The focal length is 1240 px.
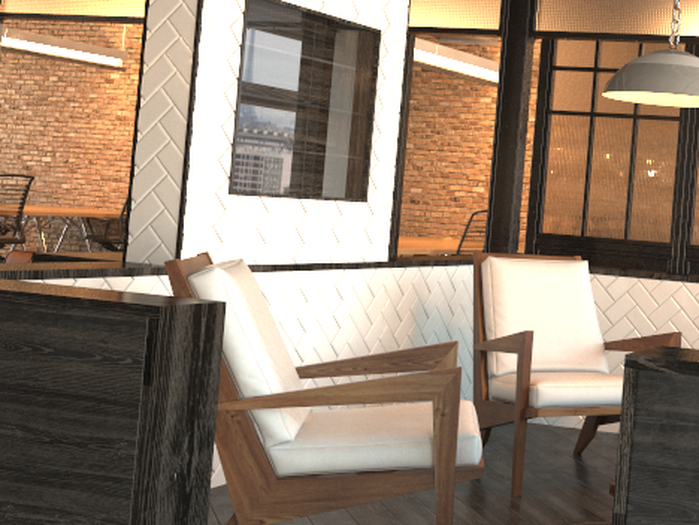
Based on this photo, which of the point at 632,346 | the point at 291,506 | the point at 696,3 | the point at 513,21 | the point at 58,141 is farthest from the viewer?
the point at 58,141

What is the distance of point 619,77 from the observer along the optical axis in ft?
14.4

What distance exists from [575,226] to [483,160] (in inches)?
182

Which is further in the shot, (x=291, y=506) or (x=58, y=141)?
(x=58, y=141)

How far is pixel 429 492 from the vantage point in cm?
501

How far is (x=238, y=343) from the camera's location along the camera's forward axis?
12.8ft

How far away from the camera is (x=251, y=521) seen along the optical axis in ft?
12.8

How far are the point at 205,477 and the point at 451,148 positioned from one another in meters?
9.86

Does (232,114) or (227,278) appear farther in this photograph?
(232,114)

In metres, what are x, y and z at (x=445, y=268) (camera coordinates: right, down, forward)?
(0.47, 0.03, 6.37)

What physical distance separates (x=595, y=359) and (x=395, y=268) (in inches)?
40.8

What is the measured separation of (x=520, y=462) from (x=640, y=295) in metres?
1.62

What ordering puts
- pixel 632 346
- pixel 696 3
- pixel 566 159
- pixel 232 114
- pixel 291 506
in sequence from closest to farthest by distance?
pixel 291 506 → pixel 232 114 → pixel 632 346 → pixel 696 3 → pixel 566 159

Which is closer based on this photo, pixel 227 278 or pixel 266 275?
pixel 227 278

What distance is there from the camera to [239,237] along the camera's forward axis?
16.6 ft

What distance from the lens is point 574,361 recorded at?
18.1 feet

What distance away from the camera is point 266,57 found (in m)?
5.10

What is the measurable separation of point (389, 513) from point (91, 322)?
1639mm

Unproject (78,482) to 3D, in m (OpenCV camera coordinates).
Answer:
(-0.61, 0.53, 3.45)

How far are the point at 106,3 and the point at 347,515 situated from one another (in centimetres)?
533

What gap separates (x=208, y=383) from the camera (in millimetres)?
3492

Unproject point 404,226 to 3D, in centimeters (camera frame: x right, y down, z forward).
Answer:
(56, -37, 1344)

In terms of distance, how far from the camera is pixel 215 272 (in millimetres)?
3922
